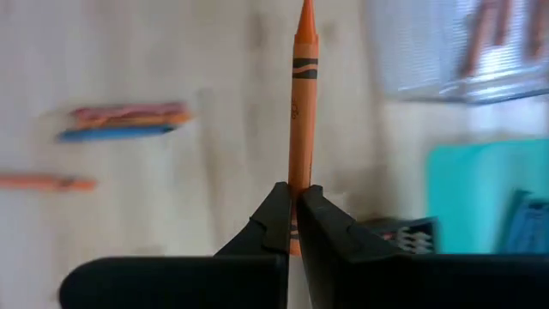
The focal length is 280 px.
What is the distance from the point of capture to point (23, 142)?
225 mm

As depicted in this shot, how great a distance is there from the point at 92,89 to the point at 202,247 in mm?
166

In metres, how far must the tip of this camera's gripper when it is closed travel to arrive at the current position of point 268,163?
0.153

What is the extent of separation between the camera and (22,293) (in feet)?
0.767

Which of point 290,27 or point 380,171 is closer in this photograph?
point 290,27

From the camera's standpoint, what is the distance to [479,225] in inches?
12.01

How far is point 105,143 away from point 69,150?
0.095 ft

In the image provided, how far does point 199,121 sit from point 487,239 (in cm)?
33.5

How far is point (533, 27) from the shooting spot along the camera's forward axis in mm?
295

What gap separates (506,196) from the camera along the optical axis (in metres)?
0.308

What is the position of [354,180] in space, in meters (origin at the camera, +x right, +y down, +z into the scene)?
(0.081, 0.028, 0.277)

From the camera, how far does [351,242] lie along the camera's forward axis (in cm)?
6.4

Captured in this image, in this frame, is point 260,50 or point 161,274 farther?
point 260,50

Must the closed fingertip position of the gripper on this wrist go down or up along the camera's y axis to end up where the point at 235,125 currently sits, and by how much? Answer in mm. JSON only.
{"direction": "up", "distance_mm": 42}

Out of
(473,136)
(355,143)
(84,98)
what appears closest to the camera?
(84,98)

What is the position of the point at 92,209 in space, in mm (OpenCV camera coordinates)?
(-155, 50, 238)

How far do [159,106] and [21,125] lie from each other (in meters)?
0.110

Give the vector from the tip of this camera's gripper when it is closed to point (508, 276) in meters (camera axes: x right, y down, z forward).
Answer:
(0.020, -0.003, -0.074)

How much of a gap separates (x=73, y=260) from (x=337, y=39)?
0.309m

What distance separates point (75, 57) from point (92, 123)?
0.055 m

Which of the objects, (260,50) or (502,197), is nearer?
(260,50)

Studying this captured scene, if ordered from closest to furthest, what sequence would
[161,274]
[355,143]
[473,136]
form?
1. [161,274]
2. [355,143]
3. [473,136]

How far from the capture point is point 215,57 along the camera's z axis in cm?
24.6

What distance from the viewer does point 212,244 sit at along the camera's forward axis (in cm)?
25.8

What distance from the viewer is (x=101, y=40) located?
230 millimetres

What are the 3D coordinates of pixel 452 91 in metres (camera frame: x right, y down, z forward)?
(0.187, -0.063, 0.287)

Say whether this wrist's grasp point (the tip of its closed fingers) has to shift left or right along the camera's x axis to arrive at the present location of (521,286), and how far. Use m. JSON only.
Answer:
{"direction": "right", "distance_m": 0.022}
